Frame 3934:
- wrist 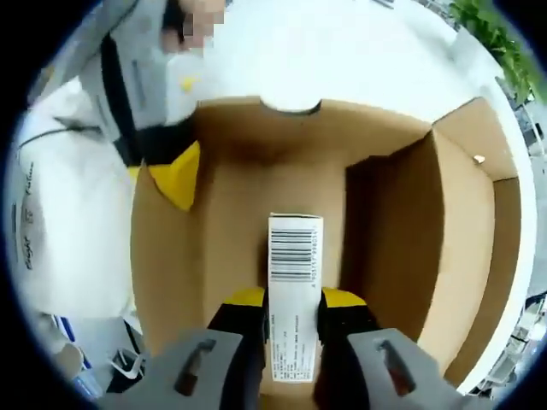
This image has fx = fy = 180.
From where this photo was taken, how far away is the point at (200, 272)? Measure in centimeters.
14.3
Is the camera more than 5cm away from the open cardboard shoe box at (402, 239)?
Yes
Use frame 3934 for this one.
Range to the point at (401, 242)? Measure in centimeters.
9.6
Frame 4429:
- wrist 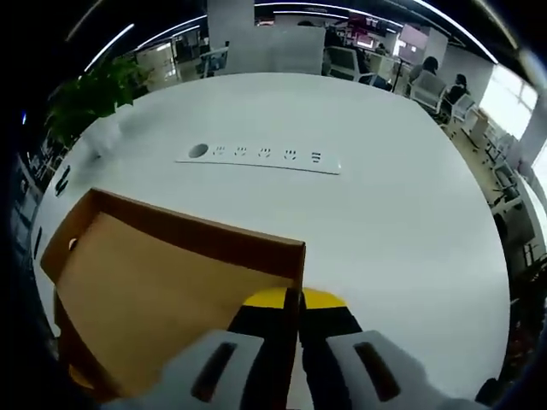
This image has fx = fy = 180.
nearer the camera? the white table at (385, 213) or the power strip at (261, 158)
white table
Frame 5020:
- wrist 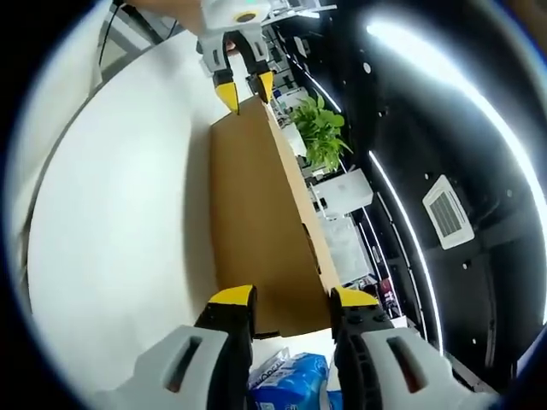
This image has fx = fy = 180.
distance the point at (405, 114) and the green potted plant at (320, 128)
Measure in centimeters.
244.7
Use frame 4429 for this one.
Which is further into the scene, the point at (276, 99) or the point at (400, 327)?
point at (276, 99)
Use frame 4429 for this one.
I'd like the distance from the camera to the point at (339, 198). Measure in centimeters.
23.7
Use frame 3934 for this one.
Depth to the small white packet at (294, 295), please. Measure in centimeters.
8.9
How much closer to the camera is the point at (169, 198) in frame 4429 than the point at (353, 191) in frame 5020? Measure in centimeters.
502.9
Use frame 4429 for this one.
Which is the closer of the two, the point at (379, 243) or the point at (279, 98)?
point at (379, 243)
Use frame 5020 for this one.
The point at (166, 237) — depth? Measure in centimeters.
10.9
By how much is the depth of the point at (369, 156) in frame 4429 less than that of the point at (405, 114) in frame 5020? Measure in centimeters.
177.7
